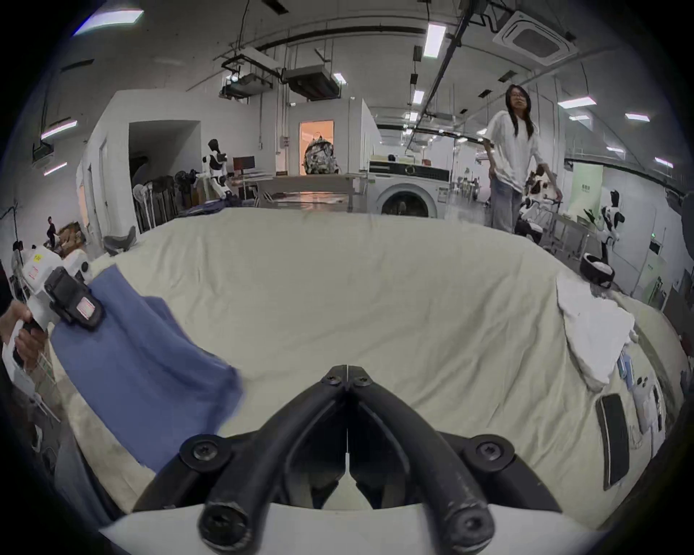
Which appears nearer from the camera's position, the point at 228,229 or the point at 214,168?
the point at 228,229

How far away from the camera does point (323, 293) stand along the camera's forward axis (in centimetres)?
35.6

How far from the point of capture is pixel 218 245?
53.7 cm

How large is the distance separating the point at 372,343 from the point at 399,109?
8.498m

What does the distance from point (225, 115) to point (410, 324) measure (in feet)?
21.072

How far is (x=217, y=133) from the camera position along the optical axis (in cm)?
364.7

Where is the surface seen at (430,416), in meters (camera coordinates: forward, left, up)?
(0.170, -0.086, -0.143)

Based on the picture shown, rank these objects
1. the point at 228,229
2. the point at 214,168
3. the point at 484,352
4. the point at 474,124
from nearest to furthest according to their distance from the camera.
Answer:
1. the point at 484,352
2. the point at 228,229
3. the point at 214,168
4. the point at 474,124

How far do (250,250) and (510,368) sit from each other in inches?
23.67

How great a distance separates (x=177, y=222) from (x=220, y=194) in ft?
9.993

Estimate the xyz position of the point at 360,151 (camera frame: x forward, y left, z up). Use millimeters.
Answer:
(5505, -426, 3841)

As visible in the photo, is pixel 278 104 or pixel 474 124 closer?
pixel 278 104

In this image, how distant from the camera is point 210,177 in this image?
2943 millimetres

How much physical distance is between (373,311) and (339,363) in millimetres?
108

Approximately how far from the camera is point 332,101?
184.69 inches

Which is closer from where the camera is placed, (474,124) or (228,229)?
(228,229)

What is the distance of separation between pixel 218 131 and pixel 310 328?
19.696ft

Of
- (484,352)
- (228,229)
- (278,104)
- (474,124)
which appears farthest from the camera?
(474,124)

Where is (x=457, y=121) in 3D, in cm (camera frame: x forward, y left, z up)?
(532.1, -400.6, 564.5)

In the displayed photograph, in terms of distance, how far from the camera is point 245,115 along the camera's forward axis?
4.284m

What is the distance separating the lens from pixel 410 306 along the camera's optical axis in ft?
1.071

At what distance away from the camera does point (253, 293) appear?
0.348 metres

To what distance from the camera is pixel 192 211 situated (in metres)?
0.899
